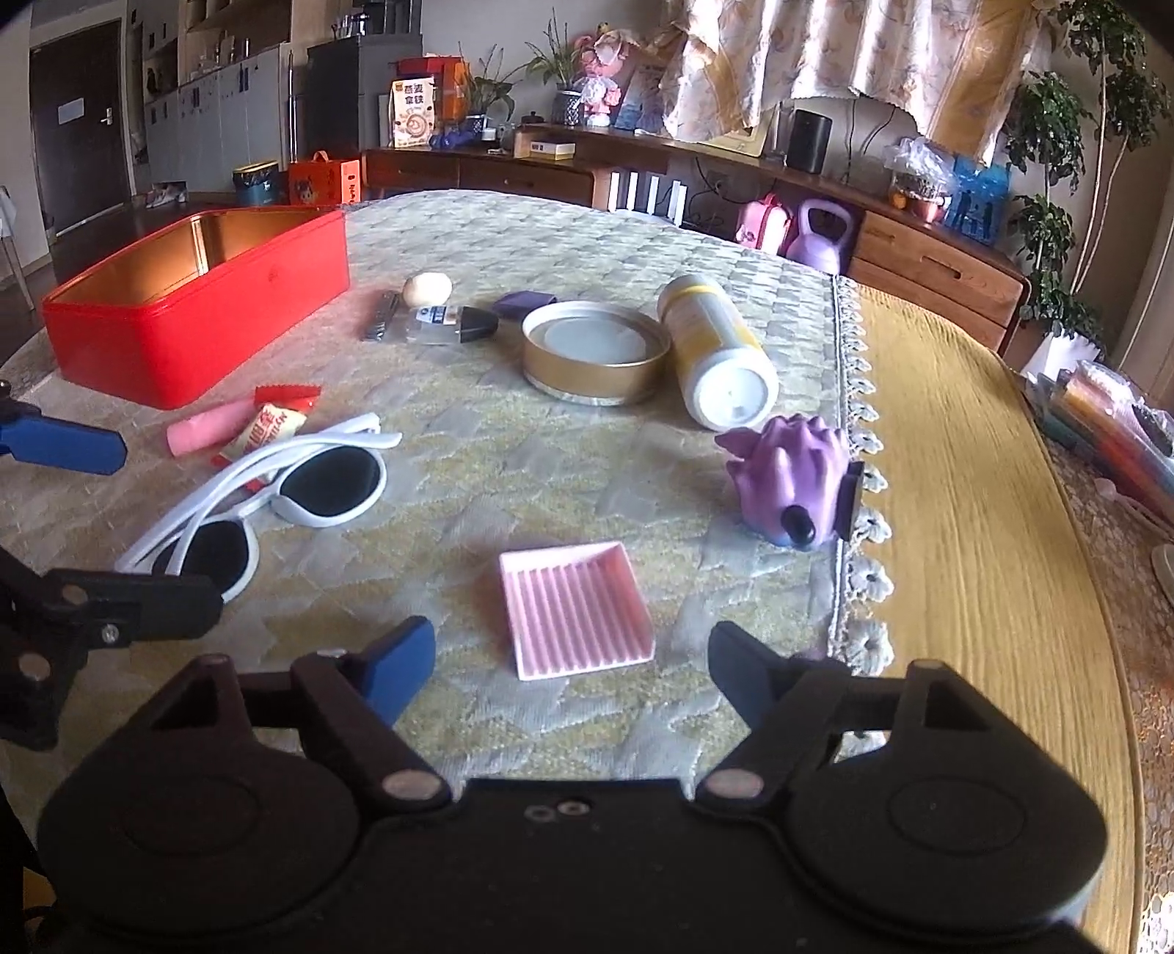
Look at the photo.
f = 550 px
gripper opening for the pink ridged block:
42 mm
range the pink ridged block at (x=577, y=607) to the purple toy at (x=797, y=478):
87 mm
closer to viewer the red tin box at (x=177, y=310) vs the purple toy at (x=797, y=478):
the purple toy
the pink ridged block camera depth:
172 mm
